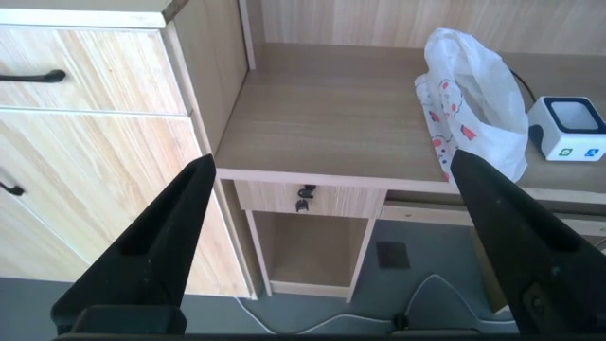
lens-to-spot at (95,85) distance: 0.392 meters.
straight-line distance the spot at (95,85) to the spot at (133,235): 0.398 meters.
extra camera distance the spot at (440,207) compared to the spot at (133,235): 0.470 meters.
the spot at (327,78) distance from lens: 0.656 meters.
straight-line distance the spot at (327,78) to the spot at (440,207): 0.344 meters.
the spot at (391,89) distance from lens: 0.633 meters.
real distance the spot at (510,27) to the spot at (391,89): 0.318 meters.
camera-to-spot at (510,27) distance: 0.676 meters.
